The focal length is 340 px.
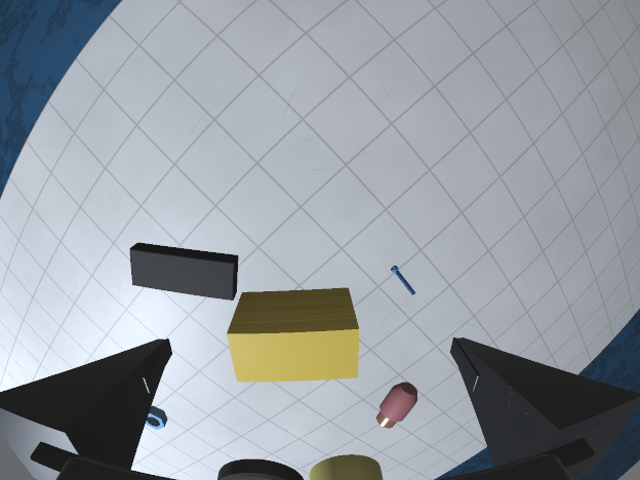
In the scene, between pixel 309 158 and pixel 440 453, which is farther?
pixel 440 453

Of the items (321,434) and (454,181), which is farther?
(321,434)

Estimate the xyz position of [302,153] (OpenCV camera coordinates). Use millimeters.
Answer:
(-10, -49, 187)

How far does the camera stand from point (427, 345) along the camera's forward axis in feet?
0.760

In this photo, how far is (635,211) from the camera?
0.206 metres

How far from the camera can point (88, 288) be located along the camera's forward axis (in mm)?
208

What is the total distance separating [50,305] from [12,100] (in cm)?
117.5

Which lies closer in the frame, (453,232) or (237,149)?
(237,149)

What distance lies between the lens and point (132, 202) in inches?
7.51

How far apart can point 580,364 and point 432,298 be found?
211 mm

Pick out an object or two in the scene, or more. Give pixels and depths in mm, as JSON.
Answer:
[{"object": "bolt", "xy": [402, 279], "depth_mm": 210}, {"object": "plug", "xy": [397, 404], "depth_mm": 224}, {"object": "block", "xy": [294, 335], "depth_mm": 168}, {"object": "nut", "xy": [159, 415], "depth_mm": 239}]

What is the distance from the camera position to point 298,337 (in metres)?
0.168

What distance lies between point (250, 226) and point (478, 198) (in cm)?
14.4

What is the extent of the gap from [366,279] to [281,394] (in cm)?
11.5

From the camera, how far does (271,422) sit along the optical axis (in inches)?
9.89

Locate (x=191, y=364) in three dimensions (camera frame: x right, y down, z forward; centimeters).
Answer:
(-9.7, 9.4, 23.0)

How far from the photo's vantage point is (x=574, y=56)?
16.7cm

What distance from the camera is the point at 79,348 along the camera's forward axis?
0.739 feet
